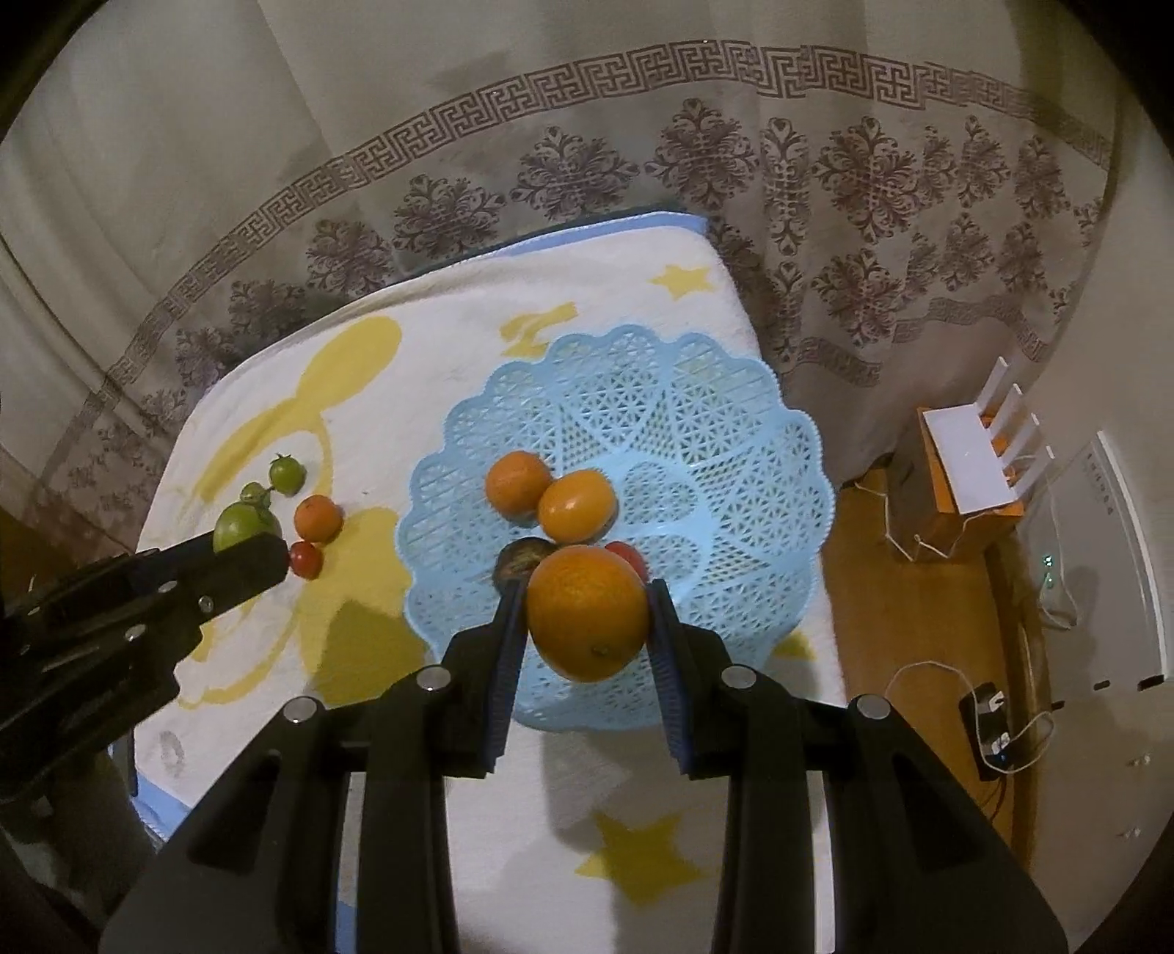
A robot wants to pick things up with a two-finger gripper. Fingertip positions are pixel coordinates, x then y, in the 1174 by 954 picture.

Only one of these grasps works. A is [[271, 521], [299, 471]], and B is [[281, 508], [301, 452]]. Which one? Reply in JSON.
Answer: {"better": "B", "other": "finger_hits_object"}

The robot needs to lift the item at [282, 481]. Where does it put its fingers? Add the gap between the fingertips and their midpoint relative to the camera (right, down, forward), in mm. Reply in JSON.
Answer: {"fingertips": [[277, 503], [306, 454]], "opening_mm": 55, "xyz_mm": [-272, -2, 361]}

